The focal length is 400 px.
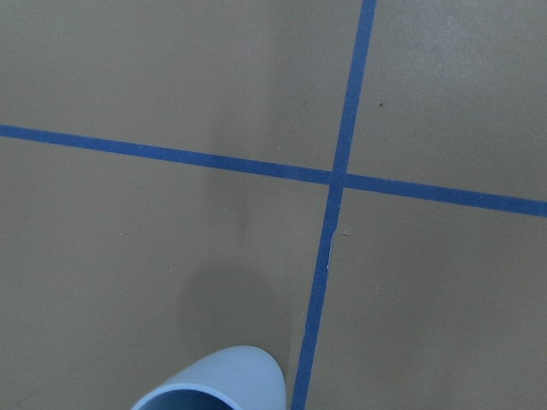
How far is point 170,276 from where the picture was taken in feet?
0.989

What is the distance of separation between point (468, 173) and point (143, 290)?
9.87 inches

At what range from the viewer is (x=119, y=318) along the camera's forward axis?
1.015 feet

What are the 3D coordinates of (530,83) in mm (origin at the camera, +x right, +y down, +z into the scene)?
(169, -80, 259)

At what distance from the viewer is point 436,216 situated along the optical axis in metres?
0.268

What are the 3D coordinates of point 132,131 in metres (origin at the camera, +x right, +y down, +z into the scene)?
(-0.111, -0.058, 0.314)

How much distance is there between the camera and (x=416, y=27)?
0.275 meters

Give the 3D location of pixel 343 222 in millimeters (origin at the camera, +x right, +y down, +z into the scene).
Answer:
(50, 13, 280)

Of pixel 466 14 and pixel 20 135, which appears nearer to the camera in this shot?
pixel 466 14

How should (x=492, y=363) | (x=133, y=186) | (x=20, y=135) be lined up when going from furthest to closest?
(x=20, y=135) > (x=133, y=186) > (x=492, y=363)

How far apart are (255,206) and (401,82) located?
134 millimetres

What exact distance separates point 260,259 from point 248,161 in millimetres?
72

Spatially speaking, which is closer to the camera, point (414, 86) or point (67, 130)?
point (414, 86)

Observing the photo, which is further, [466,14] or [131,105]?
[131,105]

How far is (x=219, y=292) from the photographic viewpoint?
0.294 m

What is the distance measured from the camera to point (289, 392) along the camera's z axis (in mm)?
284

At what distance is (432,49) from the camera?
0.272 m

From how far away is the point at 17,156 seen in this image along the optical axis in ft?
1.100

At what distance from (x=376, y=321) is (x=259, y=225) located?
0.106 metres

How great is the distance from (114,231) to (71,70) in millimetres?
141

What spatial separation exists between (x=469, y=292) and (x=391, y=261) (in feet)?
0.174

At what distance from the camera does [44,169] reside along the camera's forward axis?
12.93 inches

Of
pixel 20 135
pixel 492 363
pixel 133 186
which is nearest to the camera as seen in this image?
pixel 492 363
